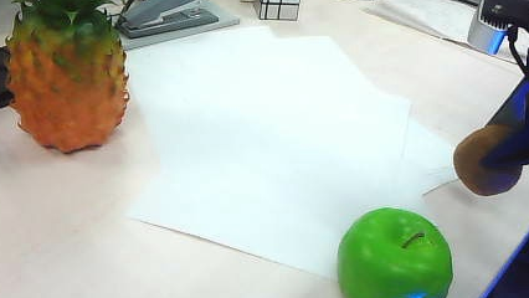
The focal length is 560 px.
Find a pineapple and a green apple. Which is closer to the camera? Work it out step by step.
Pineapple: at (65, 66), depth: about 46.3 cm
Green apple: at (394, 253), depth: about 37.0 cm
Depths: 37.0 < 46.3
Closer: green apple
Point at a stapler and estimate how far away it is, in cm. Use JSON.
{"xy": [143, 20], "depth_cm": 71.2}
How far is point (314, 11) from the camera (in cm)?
87.0
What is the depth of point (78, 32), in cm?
46.3
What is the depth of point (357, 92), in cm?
67.6
